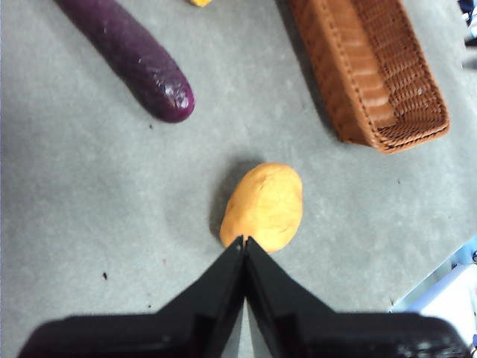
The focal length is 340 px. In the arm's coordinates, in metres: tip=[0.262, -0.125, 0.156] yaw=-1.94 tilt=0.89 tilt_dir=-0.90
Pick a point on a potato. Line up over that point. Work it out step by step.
Potato: pixel (264, 205)
Where the gripper would land: (140, 279)
Gap right in the picture ≈ 0.075 m
Gap up in the picture ≈ 0.053 m
Picture right, in the arm's axes = (cos(yaw), sin(yaw)) = (cos(-1.94), sin(-1.94)) = (-0.361, -0.933)
Picture up, in the arm's axes = (-sin(yaw), cos(yaw)) = (0.933, -0.361)
Move = gap right × picture right + gap up × picture up = 0.075 × (-0.361, -0.933) + 0.053 × (0.933, -0.361) = (0.022, -0.089) m
Target = tip + move = (0.262, -0.125) + (0.022, -0.089) = (0.284, -0.214) m
Distance to move = √(0.022² + (-0.089)²) = 0.092 m
Lined up to begin with (within 0.02 m)? 0.092 ≥ 0.02, so no
